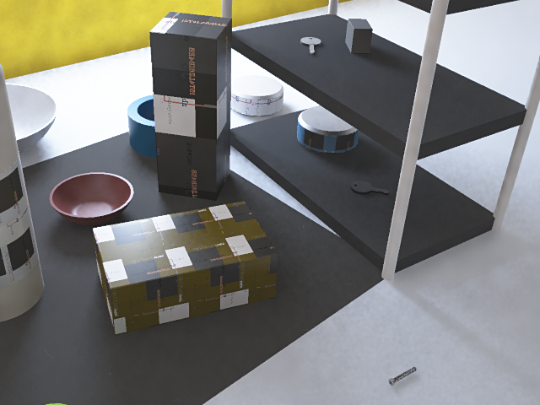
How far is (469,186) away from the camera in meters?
0.870

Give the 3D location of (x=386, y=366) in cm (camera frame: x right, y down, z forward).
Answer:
(10.7, 15.0, 60.4)

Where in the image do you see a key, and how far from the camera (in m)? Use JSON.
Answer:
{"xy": [310, 43], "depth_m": 0.823}

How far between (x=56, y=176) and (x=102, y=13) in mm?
413

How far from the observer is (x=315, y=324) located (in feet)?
2.112

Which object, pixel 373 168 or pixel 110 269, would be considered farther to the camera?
pixel 373 168

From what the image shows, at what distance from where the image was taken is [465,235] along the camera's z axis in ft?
2.495

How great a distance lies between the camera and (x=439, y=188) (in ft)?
2.716

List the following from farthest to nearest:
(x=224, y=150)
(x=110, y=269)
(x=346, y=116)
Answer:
1. (x=224, y=150)
2. (x=346, y=116)
3. (x=110, y=269)

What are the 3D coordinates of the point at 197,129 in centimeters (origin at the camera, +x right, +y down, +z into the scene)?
(-8.3, -8.4, 76.1)

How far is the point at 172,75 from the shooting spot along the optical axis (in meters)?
0.729

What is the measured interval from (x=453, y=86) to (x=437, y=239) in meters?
0.172

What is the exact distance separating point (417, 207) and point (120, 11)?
66.2 cm

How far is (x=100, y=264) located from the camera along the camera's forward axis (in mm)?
638

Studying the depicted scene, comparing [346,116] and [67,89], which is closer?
[346,116]

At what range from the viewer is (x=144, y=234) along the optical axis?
65.4 centimetres

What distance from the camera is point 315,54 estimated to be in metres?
0.801

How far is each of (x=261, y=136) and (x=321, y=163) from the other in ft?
0.341
